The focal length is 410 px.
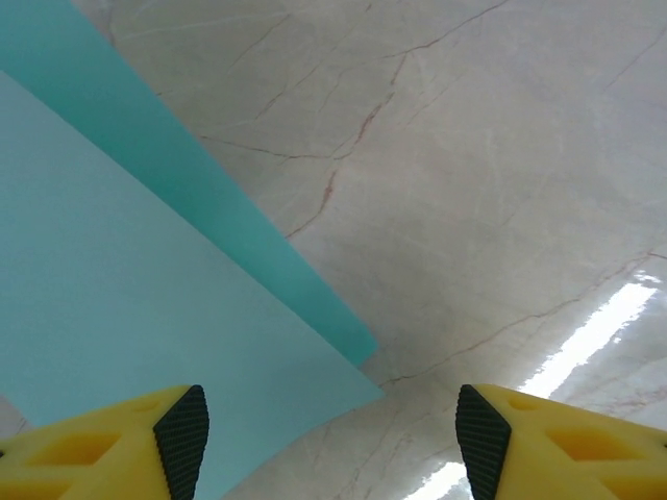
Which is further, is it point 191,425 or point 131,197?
point 131,197

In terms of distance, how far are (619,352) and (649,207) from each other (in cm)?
4.0

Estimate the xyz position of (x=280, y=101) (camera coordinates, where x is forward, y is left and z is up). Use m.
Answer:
(0.120, 0.014, 0.044)

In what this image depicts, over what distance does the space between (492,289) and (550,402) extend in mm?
41

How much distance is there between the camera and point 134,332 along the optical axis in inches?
4.89

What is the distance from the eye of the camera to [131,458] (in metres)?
0.061

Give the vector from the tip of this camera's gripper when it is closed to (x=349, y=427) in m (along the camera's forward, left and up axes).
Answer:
(0.025, -0.006, -0.016)

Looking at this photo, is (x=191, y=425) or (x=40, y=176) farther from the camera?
(x=40, y=176)

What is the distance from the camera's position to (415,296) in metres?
0.116

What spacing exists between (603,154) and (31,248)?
17.2cm

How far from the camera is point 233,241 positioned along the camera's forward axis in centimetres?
12.1

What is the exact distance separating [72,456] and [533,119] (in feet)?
0.429

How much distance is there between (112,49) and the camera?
125 mm

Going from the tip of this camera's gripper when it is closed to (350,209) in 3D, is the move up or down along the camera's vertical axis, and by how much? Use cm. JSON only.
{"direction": "up", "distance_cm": 4.7}

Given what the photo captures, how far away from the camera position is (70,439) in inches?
2.66

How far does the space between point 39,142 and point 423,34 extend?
12.2 centimetres

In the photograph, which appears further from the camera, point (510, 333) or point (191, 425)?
point (510, 333)

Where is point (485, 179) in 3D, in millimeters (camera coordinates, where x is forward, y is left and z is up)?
(114, -44, 20)

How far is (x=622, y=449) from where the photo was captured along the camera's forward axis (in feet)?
0.205

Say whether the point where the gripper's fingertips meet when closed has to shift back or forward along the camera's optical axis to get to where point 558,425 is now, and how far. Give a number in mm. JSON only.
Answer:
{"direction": "back", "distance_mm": 24}

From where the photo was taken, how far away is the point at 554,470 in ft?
0.184

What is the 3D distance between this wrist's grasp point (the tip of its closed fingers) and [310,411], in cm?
2.9

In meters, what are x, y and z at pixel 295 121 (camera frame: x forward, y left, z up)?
(0.120, 0.009, 0.038)

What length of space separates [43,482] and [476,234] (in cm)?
10.6

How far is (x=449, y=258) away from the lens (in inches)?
4.53
